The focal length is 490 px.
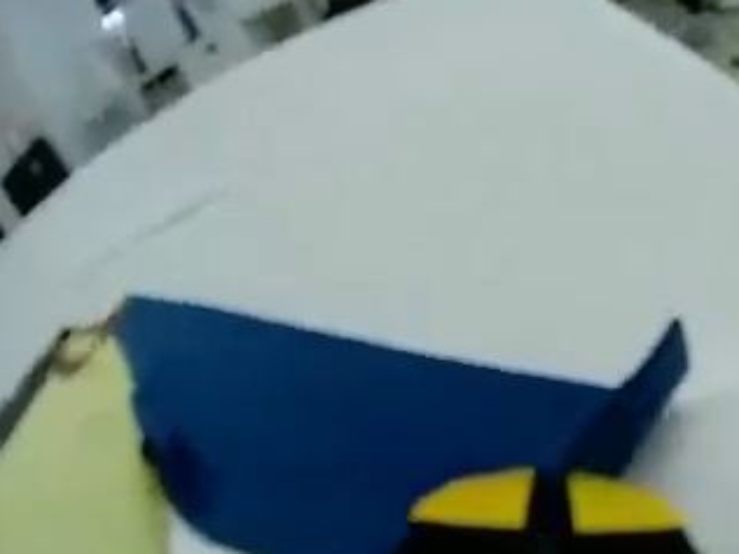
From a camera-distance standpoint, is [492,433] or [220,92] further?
[220,92]

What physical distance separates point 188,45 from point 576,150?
2.442 metres

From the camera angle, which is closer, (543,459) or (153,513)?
(543,459)

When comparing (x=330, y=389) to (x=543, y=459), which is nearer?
(x=543, y=459)

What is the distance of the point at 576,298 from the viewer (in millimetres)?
209

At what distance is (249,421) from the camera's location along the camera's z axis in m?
0.251

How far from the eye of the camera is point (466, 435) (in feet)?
0.615

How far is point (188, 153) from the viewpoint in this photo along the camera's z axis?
2.218 feet

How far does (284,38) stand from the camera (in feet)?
8.324

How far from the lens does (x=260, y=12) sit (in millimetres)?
2283

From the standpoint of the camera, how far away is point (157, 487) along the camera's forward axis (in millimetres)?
244

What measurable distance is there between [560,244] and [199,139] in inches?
24.38

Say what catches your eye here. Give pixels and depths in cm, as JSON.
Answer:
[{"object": "blue sleeve", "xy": [368, 435], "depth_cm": 21.1}]

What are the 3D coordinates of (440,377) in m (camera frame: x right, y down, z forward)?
(0.030, 0.044, 0.213)

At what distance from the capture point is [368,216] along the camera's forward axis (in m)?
0.335

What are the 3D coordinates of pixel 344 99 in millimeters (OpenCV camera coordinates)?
(-36, -194, 526)

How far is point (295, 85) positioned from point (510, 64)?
35.0 centimetres

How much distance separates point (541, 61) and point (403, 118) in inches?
5.38
